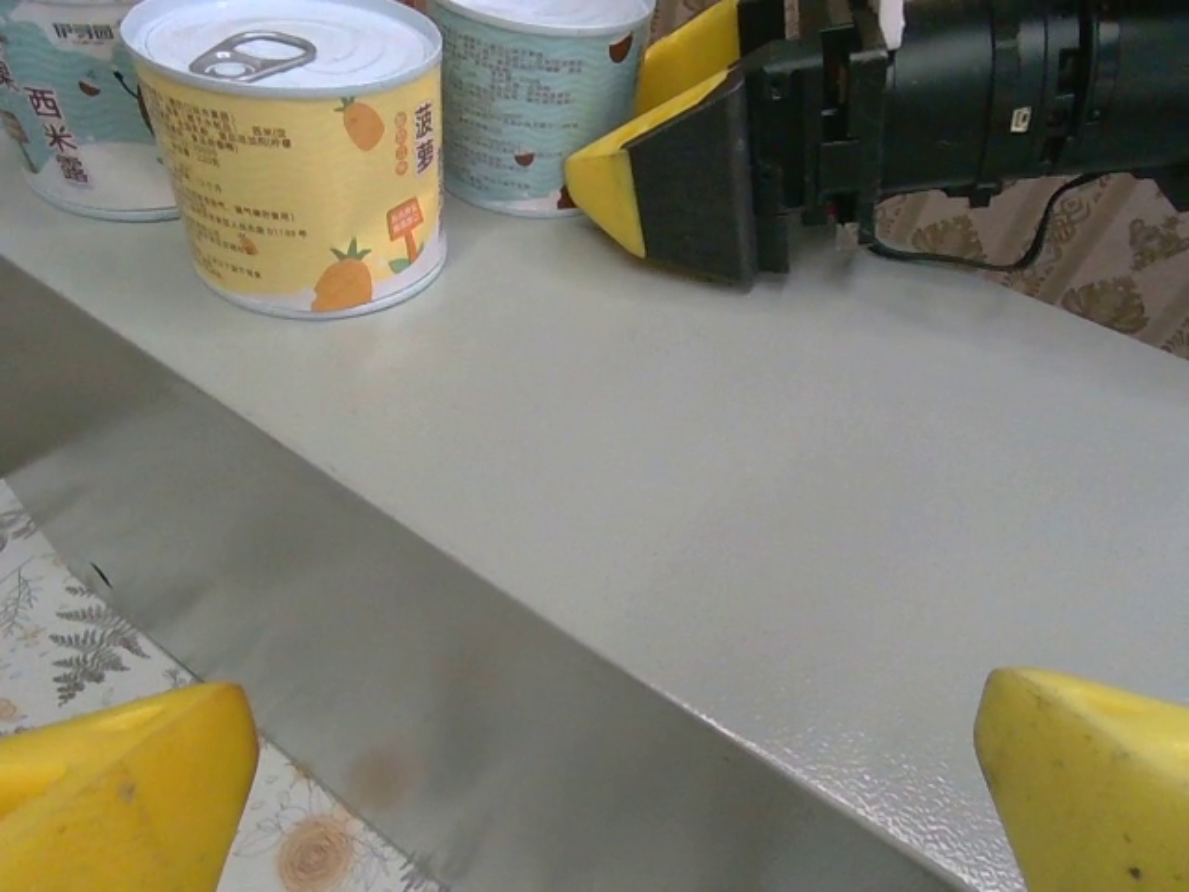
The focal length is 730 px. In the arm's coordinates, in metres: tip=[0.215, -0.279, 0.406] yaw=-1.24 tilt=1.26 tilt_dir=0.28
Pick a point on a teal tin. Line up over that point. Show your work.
Teal tin: at (539, 73)
Spot straight below the gripper: (585, 820)
Error right in the picture ≈ -0.021 m
Error up in the picture ≈ 0.198 m
Picture right, in the arm's axes = (cos(yaw), sin(yaw)) = (cos(-1.24), sin(-1.24)) = (0.325, -0.946)
Picture up, in the arm's axes = (-sin(yaw), cos(yaw)) = (0.946, 0.325)
Move = error right × picture right + error up × picture up = -0.021 × (0.325, -0.946) + 0.198 × (0.946, 0.325) = (0.180, 0.084) m
New position = tip + move = (0.215, -0.279) + (0.180, 0.084) = (0.395, -0.195) m
Distance to move = √(0.180² + 0.084²) = 0.199 m
Lined up before moving (within 0.02 m)? 0.199 ≥ 0.02, so no
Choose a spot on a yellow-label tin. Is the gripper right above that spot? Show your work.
Yellow-label tin: at (294, 110)
Spot straight below the gripper: (585, 820)
Error right in the picture ≈ -0.072 m
Error up in the picture ≈ 0.125 m
Picture right, in the arm's axes = (cos(yaw), sin(yaw)) = (cos(-1.24), sin(-1.24)) = (0.325, -0.946)
Picture up, in the arm's axes = (-sin(yaw), cos(yaw)) = (0.946, 0.325)
Move = error right × picture right + error up × picture up = -0.072 × (0.325, -0.946) + 0.125 × (0.946, 0.325) = (0.095, 0.109) m
New position = tip + move = (0.215, -0.279) + (0.095, 0.109) = (0.310, -0.170) m
Distance to move = √(0.095² + 0.109²) = 0.145 m
Lined up (within 0.02 m)? 0.145 ≥ 0.02, so no
